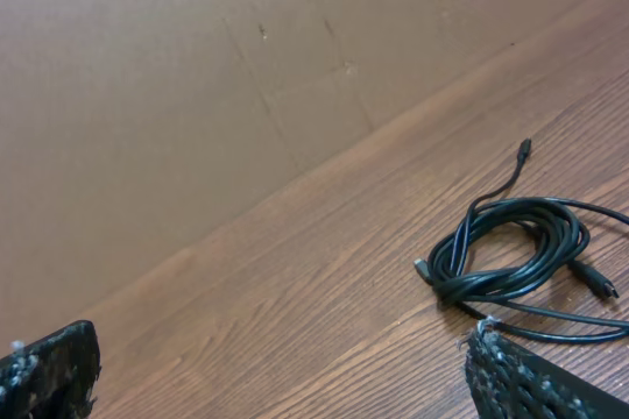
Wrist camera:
Question: What's the spacing between the jaw tips and the small plug at (593,278)? Round it.
Answer: Roughly 25 cm.

